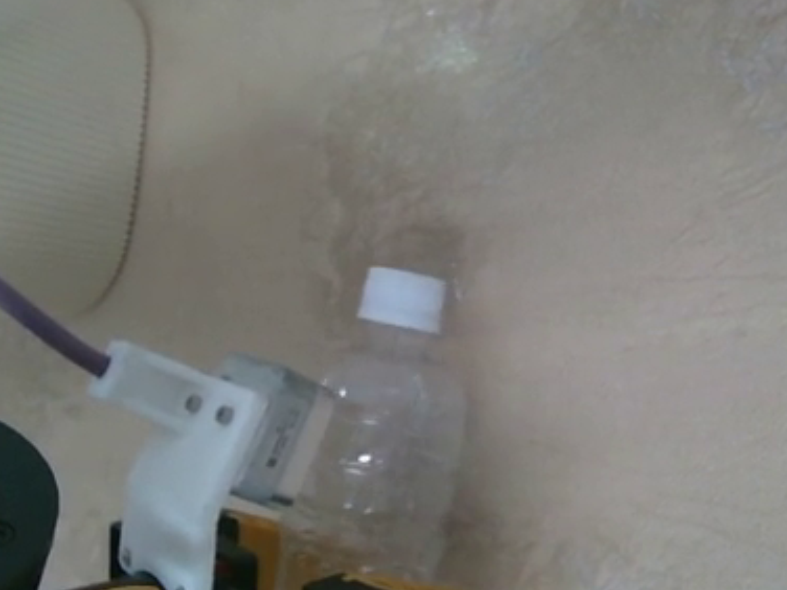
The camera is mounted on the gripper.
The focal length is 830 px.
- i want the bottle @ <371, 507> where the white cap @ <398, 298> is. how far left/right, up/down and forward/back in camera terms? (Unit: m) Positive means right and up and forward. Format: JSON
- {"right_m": 0.011, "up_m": 0.078, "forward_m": -0.007}
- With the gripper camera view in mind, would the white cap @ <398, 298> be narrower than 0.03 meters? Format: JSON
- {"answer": true}
